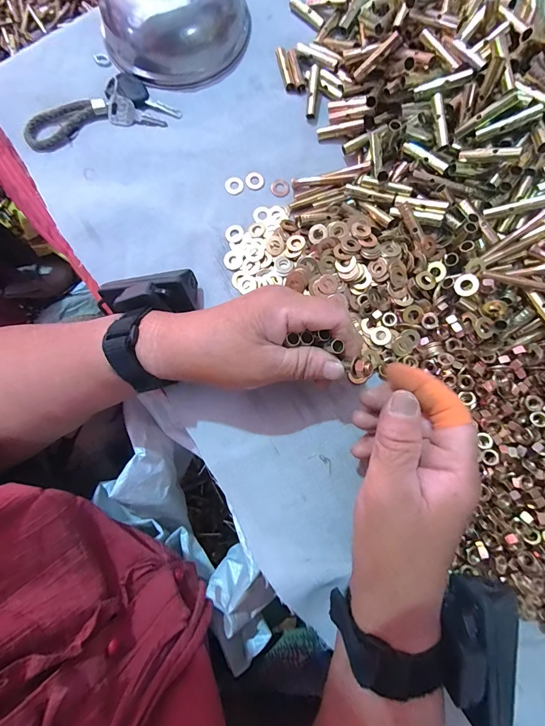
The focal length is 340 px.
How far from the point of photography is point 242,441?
27.5 centimetres

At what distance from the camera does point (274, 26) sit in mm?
327

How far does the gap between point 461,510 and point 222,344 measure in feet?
0.519

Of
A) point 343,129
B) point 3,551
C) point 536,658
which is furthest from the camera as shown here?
point 343,129

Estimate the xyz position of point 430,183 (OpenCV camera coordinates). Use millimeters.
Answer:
(133, -151, 267)

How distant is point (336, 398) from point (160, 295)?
0.160m

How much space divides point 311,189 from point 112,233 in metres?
0.180

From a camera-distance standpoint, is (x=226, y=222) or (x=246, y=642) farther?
(x=246, y=642)

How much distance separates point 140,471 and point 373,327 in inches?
9.84

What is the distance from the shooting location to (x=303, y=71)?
0.311 meters

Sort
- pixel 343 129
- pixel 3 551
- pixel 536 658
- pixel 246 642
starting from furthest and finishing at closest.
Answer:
pixel 246 642 → pixel 343 129 → pixel 536 658 → pixel 3 551

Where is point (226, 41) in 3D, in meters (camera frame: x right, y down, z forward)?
(-0.045, -0.315, 0.313)

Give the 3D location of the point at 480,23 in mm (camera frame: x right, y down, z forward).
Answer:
(169, -275, 249)

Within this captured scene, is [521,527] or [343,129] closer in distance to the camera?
[521,527]

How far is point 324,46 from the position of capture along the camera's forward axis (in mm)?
313

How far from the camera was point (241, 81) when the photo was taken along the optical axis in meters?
0.317

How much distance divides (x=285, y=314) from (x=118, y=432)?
9.56 inches

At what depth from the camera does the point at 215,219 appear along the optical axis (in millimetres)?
299

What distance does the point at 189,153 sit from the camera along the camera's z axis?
0.306 meters

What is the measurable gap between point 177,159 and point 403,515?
33.5 centimetres

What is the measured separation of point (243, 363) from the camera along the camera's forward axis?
0.675ft

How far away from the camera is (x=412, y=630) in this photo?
17.3 cm
